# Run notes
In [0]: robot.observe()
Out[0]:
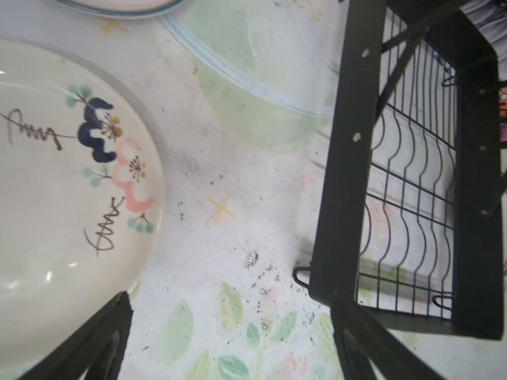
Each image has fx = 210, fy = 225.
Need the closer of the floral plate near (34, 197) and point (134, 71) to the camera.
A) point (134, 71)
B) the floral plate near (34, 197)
B
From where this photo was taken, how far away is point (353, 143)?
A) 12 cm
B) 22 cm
B
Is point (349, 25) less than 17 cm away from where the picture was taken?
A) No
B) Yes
A
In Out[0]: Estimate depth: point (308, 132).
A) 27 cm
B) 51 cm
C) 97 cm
A
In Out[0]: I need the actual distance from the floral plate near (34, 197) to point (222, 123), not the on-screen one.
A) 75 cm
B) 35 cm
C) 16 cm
C
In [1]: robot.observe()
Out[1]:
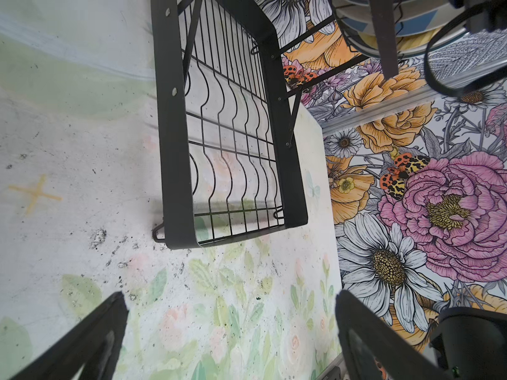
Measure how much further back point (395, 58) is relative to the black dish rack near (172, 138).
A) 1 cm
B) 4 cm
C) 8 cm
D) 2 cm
C
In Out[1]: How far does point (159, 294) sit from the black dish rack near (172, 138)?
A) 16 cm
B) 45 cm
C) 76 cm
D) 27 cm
A
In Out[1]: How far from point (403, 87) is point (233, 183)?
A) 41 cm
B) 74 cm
B
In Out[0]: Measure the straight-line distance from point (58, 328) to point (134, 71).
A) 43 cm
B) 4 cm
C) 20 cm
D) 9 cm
C
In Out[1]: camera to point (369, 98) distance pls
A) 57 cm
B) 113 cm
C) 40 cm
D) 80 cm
D
